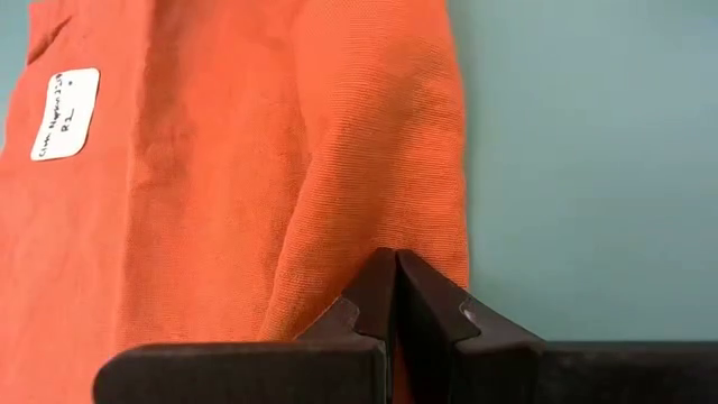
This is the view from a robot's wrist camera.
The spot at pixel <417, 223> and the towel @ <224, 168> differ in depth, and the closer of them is the spot at pixel <417, 223>.
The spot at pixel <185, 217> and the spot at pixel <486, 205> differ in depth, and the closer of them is the spot at pixel <486, 205>.
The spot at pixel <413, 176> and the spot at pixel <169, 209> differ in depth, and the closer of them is the spot at pixel <413, 176>.
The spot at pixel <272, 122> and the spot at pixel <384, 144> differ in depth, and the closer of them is the spot at pixel <384, 144>.
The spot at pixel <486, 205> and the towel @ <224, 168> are 0.10 metres apart.
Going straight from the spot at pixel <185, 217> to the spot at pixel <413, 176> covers 0.09 metres.
